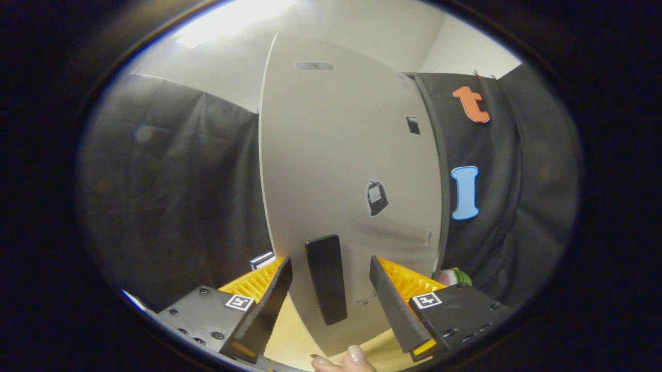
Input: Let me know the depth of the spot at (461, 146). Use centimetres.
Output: Its depth is about 63.9 cm.
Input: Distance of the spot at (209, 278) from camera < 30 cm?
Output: No.
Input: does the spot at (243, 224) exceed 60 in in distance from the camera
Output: No.
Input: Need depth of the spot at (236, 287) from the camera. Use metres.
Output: Its depth is about 0.079 m.
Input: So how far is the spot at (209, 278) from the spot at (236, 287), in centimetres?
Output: It's about 85.5 cm.
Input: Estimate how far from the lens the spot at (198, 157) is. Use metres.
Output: Around 0.610 m.
